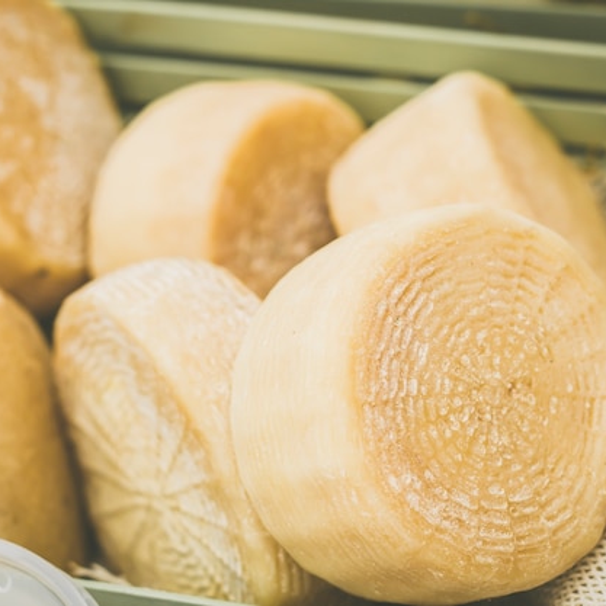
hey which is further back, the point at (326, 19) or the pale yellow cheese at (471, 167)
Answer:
the point at (326, 19)
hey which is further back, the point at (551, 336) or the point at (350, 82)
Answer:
the point at (350, 82)
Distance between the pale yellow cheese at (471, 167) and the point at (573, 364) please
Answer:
132 mm
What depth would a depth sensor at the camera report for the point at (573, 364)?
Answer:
599 mm
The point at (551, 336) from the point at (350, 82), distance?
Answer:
264 mm
